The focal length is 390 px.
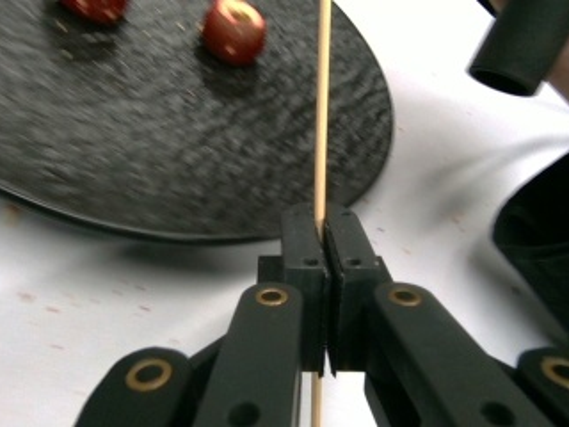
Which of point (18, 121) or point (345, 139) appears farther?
point (345, 139)

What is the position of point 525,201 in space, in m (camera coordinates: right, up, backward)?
(0.113, 0.005, -0.183)

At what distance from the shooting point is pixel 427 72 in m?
0.282

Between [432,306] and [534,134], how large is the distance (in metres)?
0.295

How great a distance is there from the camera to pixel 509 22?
0.123 m

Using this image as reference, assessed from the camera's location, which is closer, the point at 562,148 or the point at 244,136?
the point at 244,136

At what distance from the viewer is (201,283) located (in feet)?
0.415

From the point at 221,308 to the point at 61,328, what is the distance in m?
0.046

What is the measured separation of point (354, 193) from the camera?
0.482 ft

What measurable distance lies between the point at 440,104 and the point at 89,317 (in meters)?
0.246

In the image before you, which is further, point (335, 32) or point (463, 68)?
point (463, 68)

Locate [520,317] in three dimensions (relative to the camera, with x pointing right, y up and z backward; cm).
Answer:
(11.0, -4.9, -18.1)

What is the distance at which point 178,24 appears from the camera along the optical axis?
0.583 ft

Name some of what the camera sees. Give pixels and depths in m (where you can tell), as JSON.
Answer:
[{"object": "thin wooden skewer", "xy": [322, 114]}, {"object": "black round plate", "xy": [120, 152], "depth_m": 0.124}]

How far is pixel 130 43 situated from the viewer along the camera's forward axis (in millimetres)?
158

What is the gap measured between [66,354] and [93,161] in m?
0.056

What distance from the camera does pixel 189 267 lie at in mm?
127

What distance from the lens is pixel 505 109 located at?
30.2cm
